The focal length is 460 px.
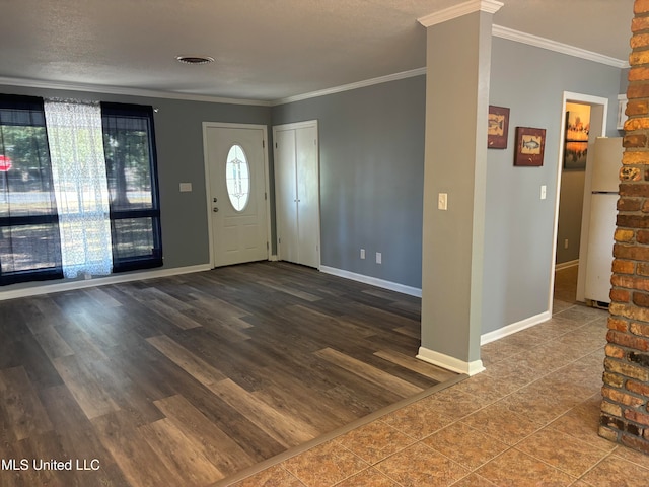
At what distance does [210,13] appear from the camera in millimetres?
2883

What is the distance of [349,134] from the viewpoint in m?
5.63

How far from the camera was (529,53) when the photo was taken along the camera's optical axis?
355 cm

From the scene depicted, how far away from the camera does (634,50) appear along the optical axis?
7.05ft

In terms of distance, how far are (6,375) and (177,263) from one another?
3.15 m

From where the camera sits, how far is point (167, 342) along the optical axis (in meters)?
3.85

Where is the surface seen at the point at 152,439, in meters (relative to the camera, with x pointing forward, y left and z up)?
(2.46, 0.92, -1.05)

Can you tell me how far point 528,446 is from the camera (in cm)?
233

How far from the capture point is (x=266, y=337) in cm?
394

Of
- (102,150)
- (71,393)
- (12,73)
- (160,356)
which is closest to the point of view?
(71,393)

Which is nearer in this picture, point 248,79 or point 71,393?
point 71,393

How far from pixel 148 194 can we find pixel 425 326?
4.14 meters

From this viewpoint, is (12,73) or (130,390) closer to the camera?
(130,390)

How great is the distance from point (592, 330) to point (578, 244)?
295 centimetres

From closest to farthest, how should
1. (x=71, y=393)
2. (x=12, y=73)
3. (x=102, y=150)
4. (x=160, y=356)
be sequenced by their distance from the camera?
(x=71, y=393) < (x=160, y=356) < (x=12, y=73) < (x=102, y=150)

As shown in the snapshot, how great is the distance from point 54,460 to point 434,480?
6.15 feet

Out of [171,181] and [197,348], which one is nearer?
[197,348]

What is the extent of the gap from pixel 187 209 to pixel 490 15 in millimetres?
4614

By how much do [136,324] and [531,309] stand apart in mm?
3600

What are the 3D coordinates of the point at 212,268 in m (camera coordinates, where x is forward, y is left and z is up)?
(6.64, 1.62, -0.36)

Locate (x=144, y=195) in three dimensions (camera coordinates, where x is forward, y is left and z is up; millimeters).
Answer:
(5906, 2316, 620)

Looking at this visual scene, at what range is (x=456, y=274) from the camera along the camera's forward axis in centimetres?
311

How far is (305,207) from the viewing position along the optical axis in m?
6.55
